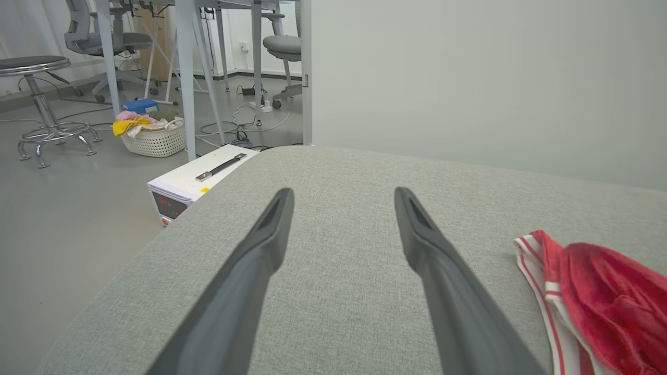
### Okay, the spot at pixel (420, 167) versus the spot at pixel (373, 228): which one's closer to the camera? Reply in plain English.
When the spot at pixel (420, 167) and the spot at pixel (373, 228) are compared by distance to the camera, the closer is the spot at pixel (373, 228).

